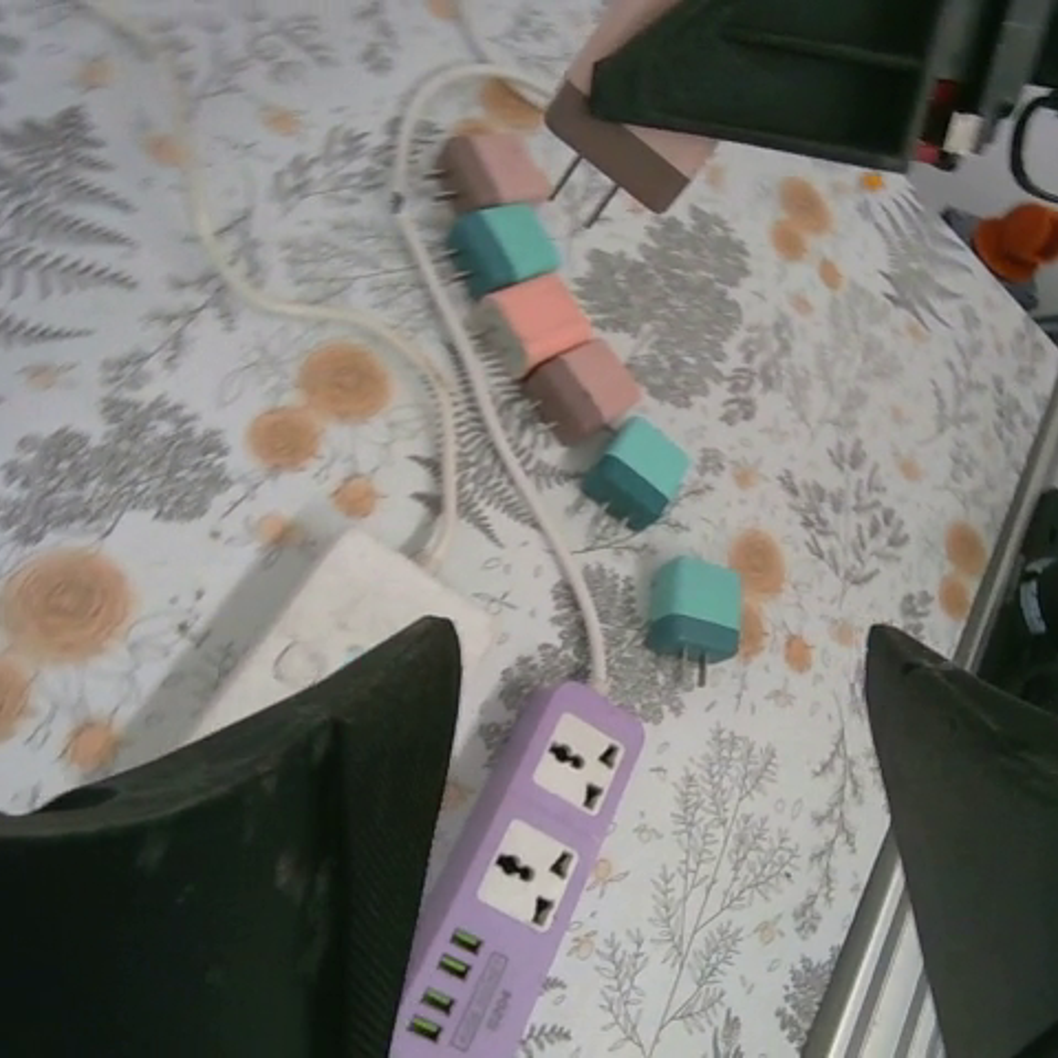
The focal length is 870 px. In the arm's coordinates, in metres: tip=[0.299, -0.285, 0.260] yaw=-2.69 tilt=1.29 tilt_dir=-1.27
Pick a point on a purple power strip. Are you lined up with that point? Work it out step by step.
Purple power strip: at (497, 913)
Where the gripper would land if it went straight down: (375, 777)
Gap right in the image ≈ 0.048 m
Gap up in the image ≈ -0.051 m
Image right, in the arm's axes = (cos(yaw), sin(yaw)) = (cos(-2.69), sin(-2.69)) = (-0.900, -0.436)
Image up, in the arm's axes = (-sin(yaw), cos(yaw)) = (0.436, -0.900)
Move = gap right * image right + gap up * image up = 0.048 * (-0.900, -0.436) + (-0.051) * (0.436, -0.900) = (-0.065, 0.025) m
Goal = tip + move = (0.299, -0.285) + (-0.065, 0.025) = (0.234, -0.260) m
Distance to move = sqrt((-0.065)^2 + 0.025^2) = 0.070 m
Lined up (within 0.02 m)? 0.070 >= 0.02, so no
